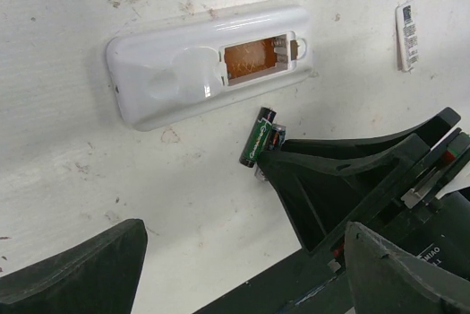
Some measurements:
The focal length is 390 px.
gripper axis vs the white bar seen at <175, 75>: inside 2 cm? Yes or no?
No.
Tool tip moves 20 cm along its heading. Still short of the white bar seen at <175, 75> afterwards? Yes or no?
No.
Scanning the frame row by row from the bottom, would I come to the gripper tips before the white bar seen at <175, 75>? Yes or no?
Yes.
